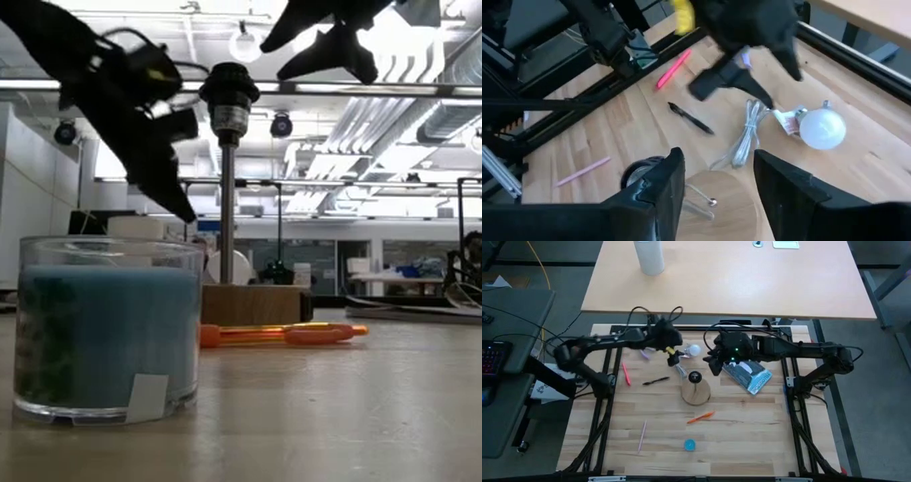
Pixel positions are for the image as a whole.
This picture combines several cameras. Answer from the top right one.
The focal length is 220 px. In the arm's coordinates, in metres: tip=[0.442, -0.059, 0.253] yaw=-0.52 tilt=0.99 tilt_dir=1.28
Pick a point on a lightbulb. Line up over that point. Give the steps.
Lightbulb: pixel (823, 129)
Spot straight below the gripper: (762, 224)
Error right in the image ≈ 0.103 m
Error up in the image ≈ 0.116 m
Image right, in the arm's axes = (cos(yaw), sin(yaw)) = (cos(-0.52), sin(-0.52)) = (0.868, -0.497)
Image up, in the arm's axes = (-sin(yaw), cos(yaw)) = (0.497, 0.868)
Move = error right · image right + error up · image up = 0.103 · (0.868, -0.497) + 0.116 · (0.497, 0.868) = (0.147, 0.049) m
Goal = tip + move = (0.442, -0.059) + (0.147, 0.049) = (0.589, -0.010) m
Distance to move = √(0.147² + 0.049²) = 0.155 m
Already lined up (within 0.02 m)? 0.155 ≥ 0.02, so no
